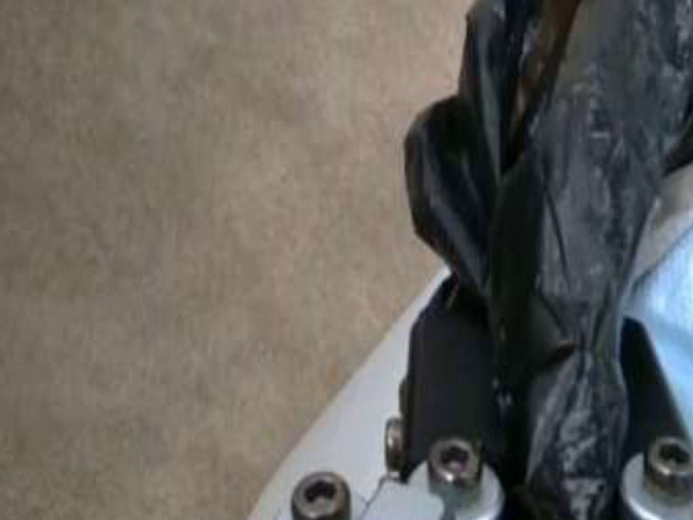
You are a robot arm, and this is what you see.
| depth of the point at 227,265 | 591 mm |
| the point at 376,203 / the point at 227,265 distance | 168 mm |
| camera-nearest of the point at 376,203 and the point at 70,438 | The point at 70,438 |
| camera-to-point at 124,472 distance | 494 mm |
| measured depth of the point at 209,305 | 569 mm |
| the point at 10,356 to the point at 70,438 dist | 58 mm |
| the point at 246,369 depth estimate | 560 mm |
